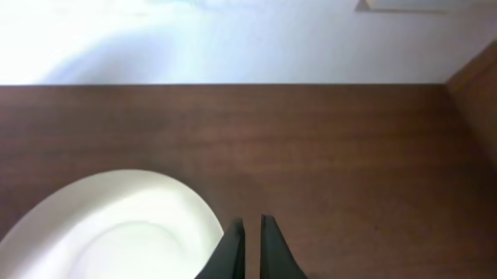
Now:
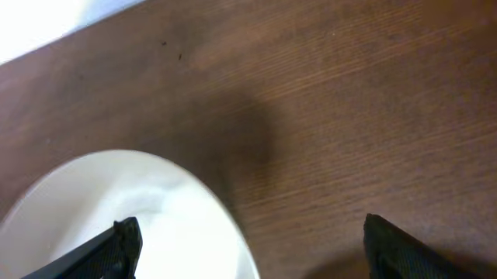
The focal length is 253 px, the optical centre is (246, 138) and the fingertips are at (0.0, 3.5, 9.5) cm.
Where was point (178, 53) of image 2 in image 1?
[193, 126]
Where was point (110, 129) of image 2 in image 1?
[125, 162]
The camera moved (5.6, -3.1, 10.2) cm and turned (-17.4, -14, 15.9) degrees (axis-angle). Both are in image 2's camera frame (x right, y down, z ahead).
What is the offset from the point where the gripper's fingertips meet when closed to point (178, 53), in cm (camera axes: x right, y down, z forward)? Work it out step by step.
Same point in image 1: (193, 126)
Lens distortion: small
Corrected for the turn = (193, 126) rotated by (17.4, 14, -15.9) degrees = (242, 54)
Shift in x = 242 - 178 = 64 px
Pixels from centre = 242 - 246 = -4 px
Depth = (focal length * move right - pixels from centre * move ahead) / shift = (253 * 5.6 - (-4) * 10.2) / 64 = (1416.8 - (-40.8)) / 64 = 1457.6 / 64 = 22.8 cm
Right of the camera = (x - centre x) * depth / focal length = (178 - 246) * 22.8 / 253 = -6.1 cm
Down from the camera = (y - centre y) * depth / focal length = (53 - 138) * 22.8 / 253 = -7.7 cm
From the fingertips = (right, down, depth) - fingertips = (-6.1, -7.7, 22.8) - (0.0, 3.5, 9.5) = (-6.1, -11.2, 13.3) cm
Between the fingers? no
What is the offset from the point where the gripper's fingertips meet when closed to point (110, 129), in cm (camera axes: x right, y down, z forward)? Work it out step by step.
Same point in image 1: (125, 162)
Lens distortion: small
Corrected for the turn = (125, 162) rotated by (17.4, 14, -15.9) degrees = (194, 108)
Shift in x = 194 - 110 = 84 px
Pixels from centre = 194 - 246 = -52 px
Depth = (focal length * move right - pixels from centre * move ahead) / shift = (253 * 5.6 - (-52) * 10.2) / 84 = (1416.8 - (-530.4)) / 84 = 1947.2 / 84 = 23.2 cm
Right of the camera = (x - centre x) * depth / focal length = (110 - 246) * 23.2 / 253 = -12.5 cm
Down from the camera = (y - centre y) * depth / focal length = (129 - 138) * 23.2 / 253 = -0.8 cm
From the fingertips = (right, down, depth) - fingertips = (-12.5, -0.8, 23.2) - (0.0, 3.5, 9.5) = (-12.5, -4.3, 13.7) cm
Between the fingers? no
